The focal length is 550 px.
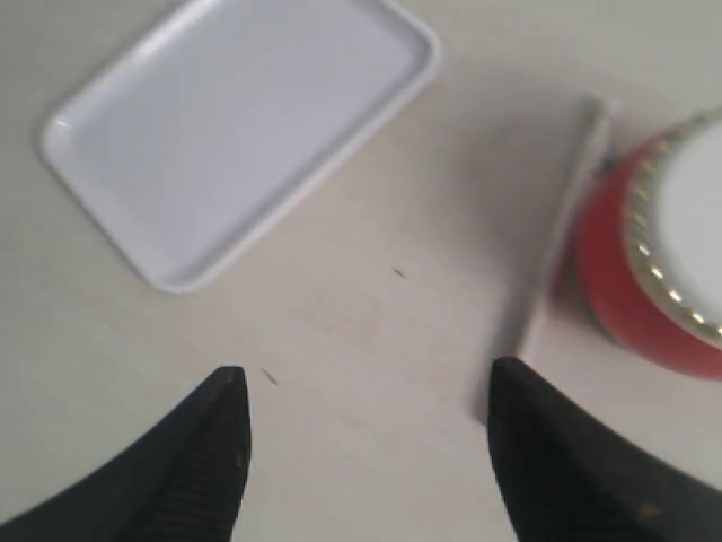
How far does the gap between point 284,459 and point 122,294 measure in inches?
6.32

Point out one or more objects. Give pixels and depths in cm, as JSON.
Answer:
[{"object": "drum", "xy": [660, 265], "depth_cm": 24.2}]

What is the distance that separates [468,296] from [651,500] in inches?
11.20

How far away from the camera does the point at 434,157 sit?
37.7 cm

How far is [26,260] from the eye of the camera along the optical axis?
16.10 inches

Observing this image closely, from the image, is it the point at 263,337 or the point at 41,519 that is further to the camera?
the point at 263,337

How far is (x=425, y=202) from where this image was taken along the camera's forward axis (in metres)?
0.37

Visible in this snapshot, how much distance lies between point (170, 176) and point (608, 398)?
0.32 meters

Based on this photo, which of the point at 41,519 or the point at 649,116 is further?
the point at 649,116

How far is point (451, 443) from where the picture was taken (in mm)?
330

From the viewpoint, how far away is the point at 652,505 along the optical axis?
0.07 meters

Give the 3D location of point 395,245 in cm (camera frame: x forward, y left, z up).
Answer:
(36.6, -2.4, 0.3)

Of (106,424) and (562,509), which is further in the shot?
(106,424)

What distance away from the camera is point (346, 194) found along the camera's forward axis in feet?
1.25

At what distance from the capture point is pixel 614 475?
0.241 ft

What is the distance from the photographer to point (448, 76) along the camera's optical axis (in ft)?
1.29

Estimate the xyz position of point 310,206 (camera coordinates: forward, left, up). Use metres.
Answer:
(0.383, 0.033, 0.030)

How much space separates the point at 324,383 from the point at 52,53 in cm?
35.3
